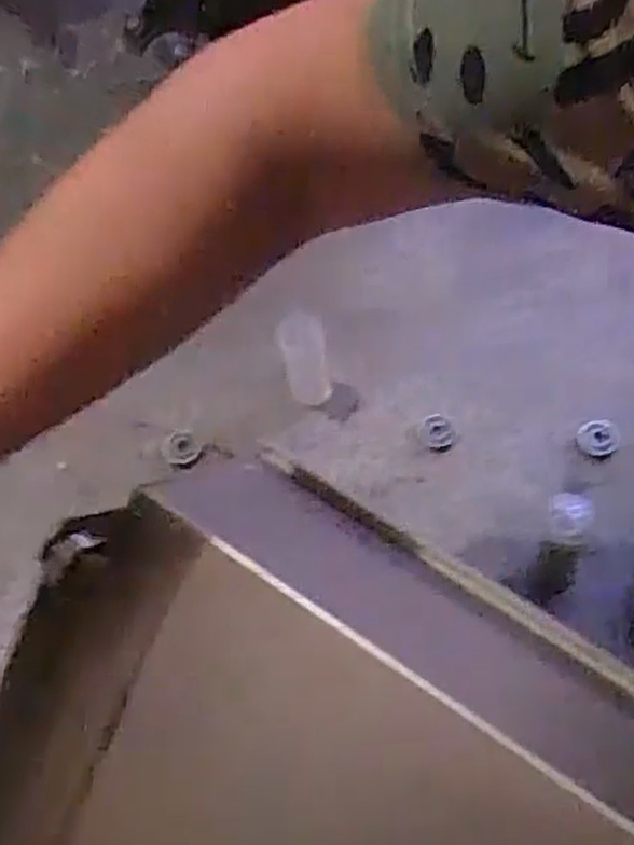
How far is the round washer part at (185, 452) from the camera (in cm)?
73.1
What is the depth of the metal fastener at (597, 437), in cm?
72.3
